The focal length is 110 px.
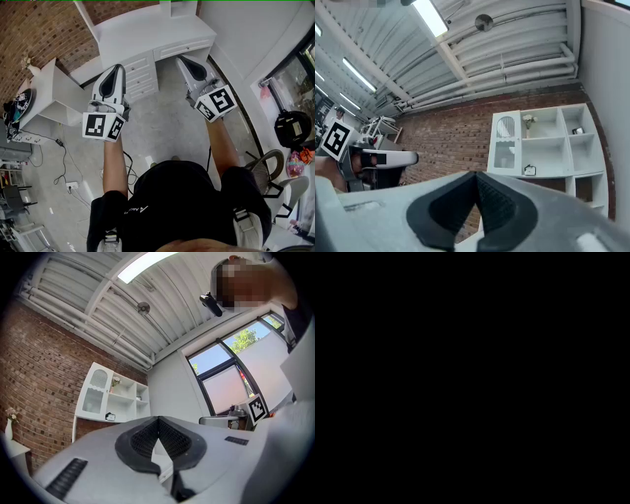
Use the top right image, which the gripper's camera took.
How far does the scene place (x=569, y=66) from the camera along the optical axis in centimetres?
107.5

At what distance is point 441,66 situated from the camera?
6.623 ft

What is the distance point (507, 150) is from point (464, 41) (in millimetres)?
1772

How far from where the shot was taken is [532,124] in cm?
110.5

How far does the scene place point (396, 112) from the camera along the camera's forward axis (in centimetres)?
341.5

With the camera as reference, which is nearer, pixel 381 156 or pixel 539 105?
pixel 381 156

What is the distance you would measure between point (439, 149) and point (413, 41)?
82.37 inches

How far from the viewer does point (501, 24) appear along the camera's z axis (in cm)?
115.1

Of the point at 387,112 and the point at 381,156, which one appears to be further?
the point at 387,112

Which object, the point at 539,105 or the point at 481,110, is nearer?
the point at 539,105

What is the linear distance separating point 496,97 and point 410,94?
264.3 centimetres

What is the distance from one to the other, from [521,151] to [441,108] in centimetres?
211.5

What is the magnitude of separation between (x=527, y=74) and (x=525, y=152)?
112.6 cm

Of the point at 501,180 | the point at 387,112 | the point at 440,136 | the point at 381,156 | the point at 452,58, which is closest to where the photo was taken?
the point at 501,180

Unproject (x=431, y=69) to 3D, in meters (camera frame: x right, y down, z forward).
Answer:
(-0.936, -1.231, 2.117)

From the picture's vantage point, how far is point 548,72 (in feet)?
4.019

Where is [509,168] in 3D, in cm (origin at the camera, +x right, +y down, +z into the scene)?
(32.8, 38.5, 92.1)

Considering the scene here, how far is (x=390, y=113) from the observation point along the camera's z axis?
363.6 cm

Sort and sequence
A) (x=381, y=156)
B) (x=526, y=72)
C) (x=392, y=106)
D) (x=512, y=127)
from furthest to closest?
1. (x=392, y=106)
2. (x=526, y=72)
3. (x=512, y=127)
4. (x=381, y=156)

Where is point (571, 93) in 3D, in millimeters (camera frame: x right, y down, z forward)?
(1505, -472, 1234)

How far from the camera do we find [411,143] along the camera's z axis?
7.933 feet

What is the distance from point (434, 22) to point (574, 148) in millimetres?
2148

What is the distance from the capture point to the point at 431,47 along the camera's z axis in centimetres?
163.7
